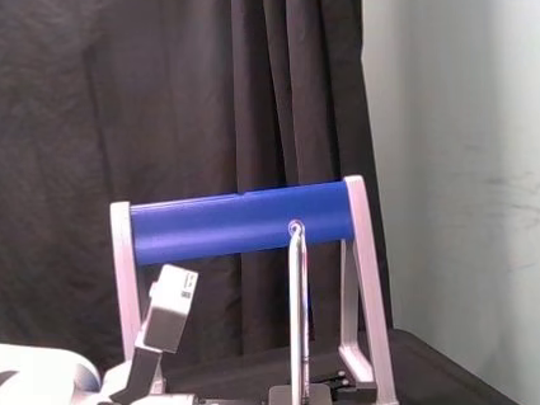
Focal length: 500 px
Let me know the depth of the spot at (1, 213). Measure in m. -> Around 1.287m.
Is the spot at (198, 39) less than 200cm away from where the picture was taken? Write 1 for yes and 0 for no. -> 1
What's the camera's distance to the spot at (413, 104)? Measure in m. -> Close to 1.209m.
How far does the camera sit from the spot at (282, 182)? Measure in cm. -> The depth is 111.4cm.
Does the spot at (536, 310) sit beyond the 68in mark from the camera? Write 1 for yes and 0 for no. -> 0
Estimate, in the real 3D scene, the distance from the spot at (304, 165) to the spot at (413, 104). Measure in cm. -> They're about 41.6cm apart.
